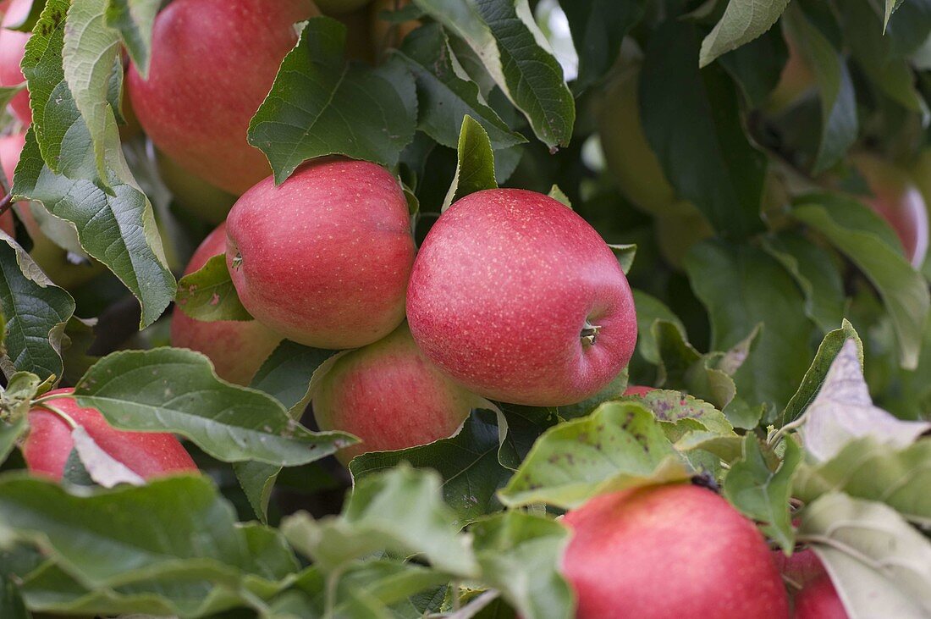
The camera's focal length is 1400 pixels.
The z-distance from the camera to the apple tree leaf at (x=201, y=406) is forty-four centimetres.
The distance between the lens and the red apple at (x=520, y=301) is forty-five centimetres.
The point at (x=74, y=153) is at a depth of forty-nine centimetres.
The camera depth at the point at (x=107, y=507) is thirty-seven centimetres.
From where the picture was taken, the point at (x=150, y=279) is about forty-nine centimetres away.
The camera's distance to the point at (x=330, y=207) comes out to forty-eight centimetres.
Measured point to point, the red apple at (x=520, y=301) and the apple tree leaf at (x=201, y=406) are eleven centimetres apart.
